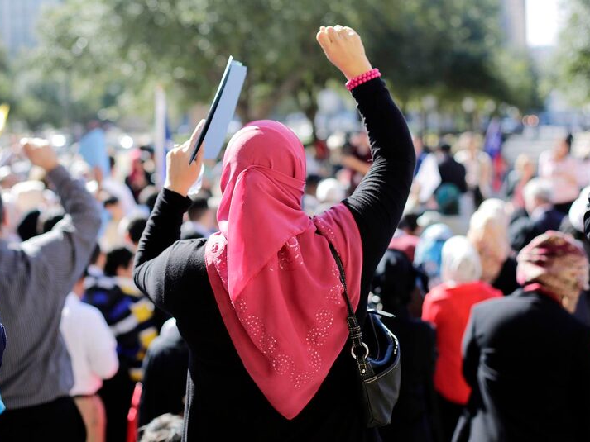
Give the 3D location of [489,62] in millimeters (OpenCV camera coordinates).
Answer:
(9343, -7635, 35608)

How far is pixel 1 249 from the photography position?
3142mm

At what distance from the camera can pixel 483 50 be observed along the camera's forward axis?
35194 millimetres

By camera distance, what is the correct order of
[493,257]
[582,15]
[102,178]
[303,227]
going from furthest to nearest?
[582,15]
[102,178]
[493,257]
[303,227]

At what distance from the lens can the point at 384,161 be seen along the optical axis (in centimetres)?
229

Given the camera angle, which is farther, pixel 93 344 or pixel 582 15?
pixel 582 15

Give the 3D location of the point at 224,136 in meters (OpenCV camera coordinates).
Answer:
(-0.24, -0.29, 2.54)

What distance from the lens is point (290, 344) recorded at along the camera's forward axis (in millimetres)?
2057

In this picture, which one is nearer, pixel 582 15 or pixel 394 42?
pixel 582 15

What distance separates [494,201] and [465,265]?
1102mm

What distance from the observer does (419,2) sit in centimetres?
2872

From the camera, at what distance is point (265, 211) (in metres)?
2.04

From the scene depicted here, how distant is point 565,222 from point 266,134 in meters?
4.31

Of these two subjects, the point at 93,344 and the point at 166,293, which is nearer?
the point at 166,293

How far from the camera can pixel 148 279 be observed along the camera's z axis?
7.56ft

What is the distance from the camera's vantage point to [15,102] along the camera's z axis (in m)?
62.2

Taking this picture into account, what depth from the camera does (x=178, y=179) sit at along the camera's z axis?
2461 mm

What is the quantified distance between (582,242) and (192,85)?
21.2 m

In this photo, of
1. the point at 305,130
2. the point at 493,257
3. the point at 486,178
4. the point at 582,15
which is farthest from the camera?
the point at 305,130

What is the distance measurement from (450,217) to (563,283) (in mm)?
3957

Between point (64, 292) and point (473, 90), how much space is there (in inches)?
1380

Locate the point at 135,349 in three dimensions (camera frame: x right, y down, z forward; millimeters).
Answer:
(-1006, 813, 4621)

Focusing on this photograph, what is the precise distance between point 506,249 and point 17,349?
323 centimetres
